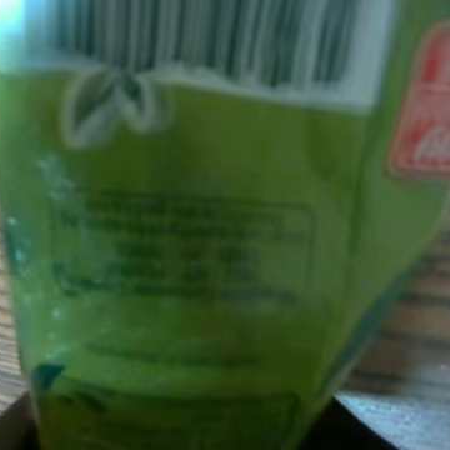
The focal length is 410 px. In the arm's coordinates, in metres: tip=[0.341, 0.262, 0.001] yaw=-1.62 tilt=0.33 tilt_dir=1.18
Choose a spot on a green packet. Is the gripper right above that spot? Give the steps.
Green packet: at (233, 141)
Where the gripper would land: (190, 344)
Offset right in the image ~ 0.014 m
Offset up in the image ~ 0.056 m
Image right, in the arm's axes = (cos(yaw), sin(yaw)) = (cos(-1.62), sin(-1.62)) = (-0.049, -0.999)
Image up, in the arm's axes = (-sin(yaw), cos(yaw)) = (0.999, -0.049)
Move = offset right * image right + offset up * image up = 0.014 * (-0.049, -0.999) + 0.056 * (0.999, -0.049) = (0.055, -0.017) m
Goal = tip + move = (0.341, 0.262) + (0.055, -0.017) = (0.396, 0.245) m
Length of the move = sqrt(0.055**2 + (-0.017)**2) = 0.058 m
Lined up (within 0.02 m)? 0.058 >= 0.02, so no
